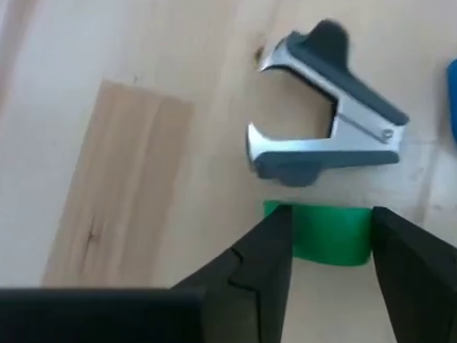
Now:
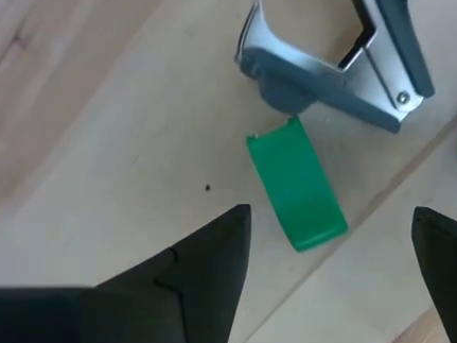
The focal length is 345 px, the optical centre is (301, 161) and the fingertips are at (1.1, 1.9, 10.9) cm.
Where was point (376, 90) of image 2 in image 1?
[365, 139]
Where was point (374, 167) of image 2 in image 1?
[398, 198]
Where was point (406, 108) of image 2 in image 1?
[395, 139]
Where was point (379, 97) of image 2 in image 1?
[369, 142]
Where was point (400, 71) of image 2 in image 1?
[374, 117]
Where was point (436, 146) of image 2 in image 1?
[437, 155]
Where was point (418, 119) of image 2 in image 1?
[410, 142]
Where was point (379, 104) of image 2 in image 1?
[372, 148]
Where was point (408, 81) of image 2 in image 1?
[385, 120]
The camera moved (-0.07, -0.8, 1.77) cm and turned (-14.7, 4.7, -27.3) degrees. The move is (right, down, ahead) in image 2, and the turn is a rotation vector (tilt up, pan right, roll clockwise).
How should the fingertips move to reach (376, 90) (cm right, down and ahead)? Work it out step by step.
In image 1: (365, 139)
Lens distortion: small
With the camera's turn undone = (365, 139) rotated by (14.7, -4.7, 27.3) degrees = (363, 78)
Shift in x = 363 − 376 = -13 px
Pixels from centre = 363 − 301 = 62 px
Depth = (focal length × move right − pixels from centre × move ahead) ÷ shift = (345 × (-0.07) − 62 × 1.77) ÷ (-13) = (-24.15 − 109.74) ÷ (-13) = -133.89 ÷ (-13) = 10.3 cm
Right of the camera = (x − centre x) × depth ÷ focal length = (376 − 301) × 10.3 ÷ 345 = 2.2 cm
Down from the camera = (y − centre y) × depth ÷ focal length = (90 − 161) × 10.3 ÷ 345 = -2.1 cm
From the fingertips = (right, down, depth) − fingertips = (2.2, -2.1, 10.3) − (1.1, 1.9, 10.9) = (1.1, -4.0, -0.6) cm
Between the fingers? no
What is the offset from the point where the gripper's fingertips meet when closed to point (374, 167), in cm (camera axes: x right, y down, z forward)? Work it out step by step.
In image 1: (398, 198)
Lens distortion: small
With the camera's turn undone = (398, 198) rotated by (14.7, -4.7, 27.3) degrees = (362, 145)
Shift in y = 145 − 167 = -22 px
Pixels from centre = 145 − 161 = -16 px
Depth = (focal length × move down − pixels from centre × move ahead) ÷ shift = (345 × (-0.8) − (-16) × 1.77) ÷ (-22) = (-276 − (-28.32)) ÷ (-22) = -247.68 ÷ (-22) = 11.3 cm
Right of the camera = (x − centre x) × depth ÷ focal length = (374 − 301) × 11.3 ÷ 345 = 2.4 cm
Down from the camera = (y − centre y) × depth ÷ focal length = (167 − 161) × 11.3 ÷ 345 = 0.2 cm
From the fingertips = (right, down, depth) − fingertips = (2.4, 0.2, 11.3) − (1.1, 1.9, 10.9) = (1.3, -1.7, 0.4) cm
Between the fingers? maybe
